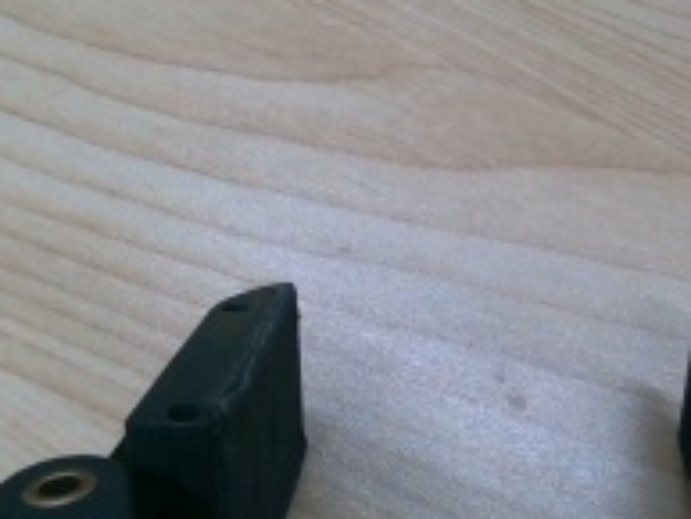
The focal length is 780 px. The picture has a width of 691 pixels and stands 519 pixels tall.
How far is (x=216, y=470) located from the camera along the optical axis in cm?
6.6

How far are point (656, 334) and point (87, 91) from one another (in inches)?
4.22

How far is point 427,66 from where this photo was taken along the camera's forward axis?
146mm

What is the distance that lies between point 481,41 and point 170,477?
0.110 metres

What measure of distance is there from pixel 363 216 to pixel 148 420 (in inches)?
2.66

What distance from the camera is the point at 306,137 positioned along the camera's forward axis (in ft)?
0.454

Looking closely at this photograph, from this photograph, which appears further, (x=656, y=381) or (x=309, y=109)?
(x=309, y=109)

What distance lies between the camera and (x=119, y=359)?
11.7 cm

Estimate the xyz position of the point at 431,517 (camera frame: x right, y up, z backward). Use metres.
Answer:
(0.011, -0.034, -0.099)

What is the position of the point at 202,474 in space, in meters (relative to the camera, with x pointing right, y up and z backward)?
(-0.012, -0.018, -0.066)

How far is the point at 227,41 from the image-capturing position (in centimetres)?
15.3

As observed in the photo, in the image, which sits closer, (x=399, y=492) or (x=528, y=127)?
(x=399, y=492)

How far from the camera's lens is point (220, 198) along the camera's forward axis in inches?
5.22

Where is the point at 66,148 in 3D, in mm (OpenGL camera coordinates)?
(-47, 19, -141)

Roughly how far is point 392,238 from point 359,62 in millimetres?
40

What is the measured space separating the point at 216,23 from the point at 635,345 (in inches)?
3.90

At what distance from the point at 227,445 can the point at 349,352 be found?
4.9cm

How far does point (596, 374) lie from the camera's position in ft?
0.356

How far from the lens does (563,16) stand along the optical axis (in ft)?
0.495

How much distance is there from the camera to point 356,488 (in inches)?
4.04

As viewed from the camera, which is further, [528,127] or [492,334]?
[528,127]
